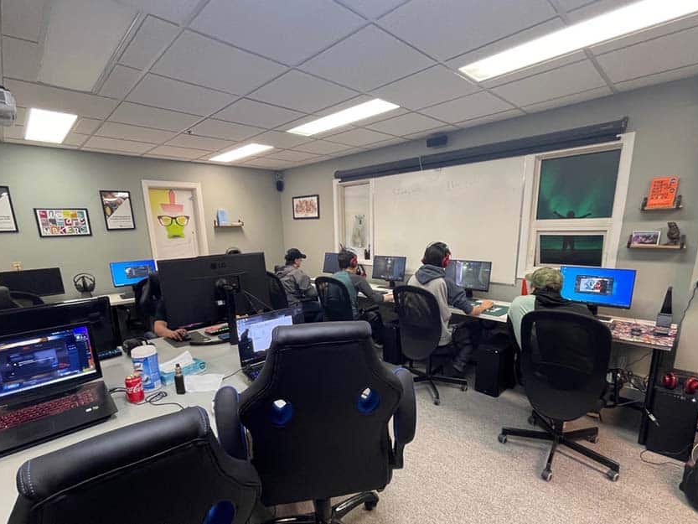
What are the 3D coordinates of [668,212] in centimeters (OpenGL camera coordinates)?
(248, 38, -232)

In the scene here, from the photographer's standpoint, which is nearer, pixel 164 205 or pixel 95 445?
pixel 95 445

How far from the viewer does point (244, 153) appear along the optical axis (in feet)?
13.7

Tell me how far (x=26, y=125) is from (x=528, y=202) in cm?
484

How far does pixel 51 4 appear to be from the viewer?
52.4 inches

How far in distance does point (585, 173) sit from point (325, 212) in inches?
135

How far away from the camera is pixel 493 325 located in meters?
3.01

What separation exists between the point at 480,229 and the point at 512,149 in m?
0.84

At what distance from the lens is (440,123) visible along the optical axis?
10.1ft

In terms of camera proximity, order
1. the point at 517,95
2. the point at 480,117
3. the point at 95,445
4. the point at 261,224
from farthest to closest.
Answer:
the point at 261,224 > the point at 480,117 > the point at 517,95 > the point at 95,445

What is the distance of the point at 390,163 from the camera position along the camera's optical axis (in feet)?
12.9

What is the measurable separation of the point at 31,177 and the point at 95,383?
362cm

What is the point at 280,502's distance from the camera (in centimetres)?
110

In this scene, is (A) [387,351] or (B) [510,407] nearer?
(B) [510,407]

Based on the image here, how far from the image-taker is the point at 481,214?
330cm

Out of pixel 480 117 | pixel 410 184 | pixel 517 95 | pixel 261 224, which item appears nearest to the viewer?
pixel 517 95

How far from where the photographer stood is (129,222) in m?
4.18

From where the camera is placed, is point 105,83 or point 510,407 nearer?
point 105,83

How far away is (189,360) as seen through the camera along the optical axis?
159 cm

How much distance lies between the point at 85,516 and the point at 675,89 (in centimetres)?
375

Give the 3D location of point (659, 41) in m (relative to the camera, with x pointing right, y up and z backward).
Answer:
(1.75, 1.25, -1.69)

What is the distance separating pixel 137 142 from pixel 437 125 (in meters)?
3.36

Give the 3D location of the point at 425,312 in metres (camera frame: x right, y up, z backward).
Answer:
(0.64, -0.42, -2.49)
